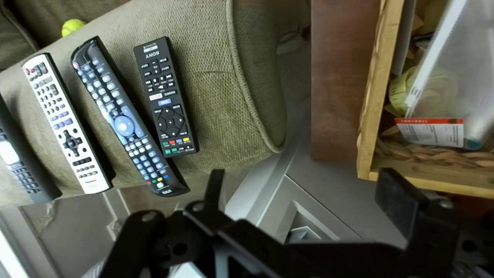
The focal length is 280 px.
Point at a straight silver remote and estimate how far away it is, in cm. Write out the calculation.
Pixel: (66, 126)
Edges: (34, 56), (98, 192)
Size in the image = √((98 - 34)² + (192 - 56)²) = 150 px
True size ≈ 19.2 cm
Depth = focal length · true size / size in the image = 280 · 19.2 / 150 = 35.8 cm
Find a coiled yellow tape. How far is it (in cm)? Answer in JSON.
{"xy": [400, 91], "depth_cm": 31.6}
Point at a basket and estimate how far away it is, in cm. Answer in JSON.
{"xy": [379, 89], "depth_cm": 27.0}
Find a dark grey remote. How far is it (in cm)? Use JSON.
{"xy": [22, 162], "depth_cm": 43.7}
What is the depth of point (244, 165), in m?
0.37
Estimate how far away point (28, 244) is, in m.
1.02
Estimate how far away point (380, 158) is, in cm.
33.1
